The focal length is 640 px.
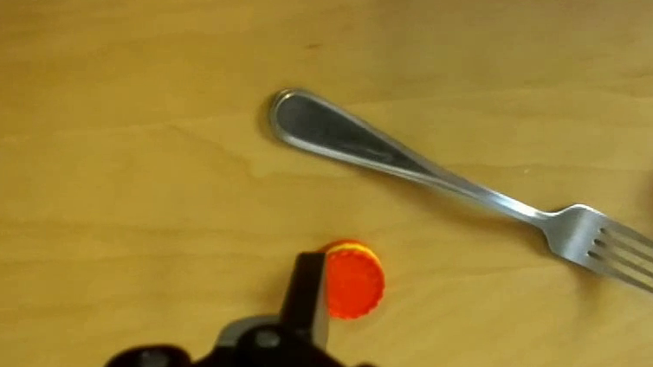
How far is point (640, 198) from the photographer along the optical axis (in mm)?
291

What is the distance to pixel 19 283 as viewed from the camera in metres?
0.286

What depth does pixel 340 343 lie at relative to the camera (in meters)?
0.300

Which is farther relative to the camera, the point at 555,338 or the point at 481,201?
the point at 555,338

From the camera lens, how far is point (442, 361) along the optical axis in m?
0.305

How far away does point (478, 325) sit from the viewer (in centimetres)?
30.1

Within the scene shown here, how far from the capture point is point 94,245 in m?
0.283

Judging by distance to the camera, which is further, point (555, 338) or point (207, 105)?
point (555, 338)

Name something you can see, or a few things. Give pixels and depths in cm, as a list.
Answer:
- fork (352, 140): 27.5 cm
- table (83, 182): 27.7 cm
- red chip (355, 280): 27.6 cm

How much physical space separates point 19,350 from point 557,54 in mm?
271

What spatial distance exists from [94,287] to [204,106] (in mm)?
94

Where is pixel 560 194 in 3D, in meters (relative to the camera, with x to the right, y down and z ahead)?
(0.109, 0.005, 0.288)

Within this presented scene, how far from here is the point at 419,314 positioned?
299 mm

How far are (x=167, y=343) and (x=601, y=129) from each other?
8.71 inches

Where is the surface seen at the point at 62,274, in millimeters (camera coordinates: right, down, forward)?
(-113, 40, 286)

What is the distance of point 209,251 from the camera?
0.286 meters

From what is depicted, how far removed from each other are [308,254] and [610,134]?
19.3 centimetres
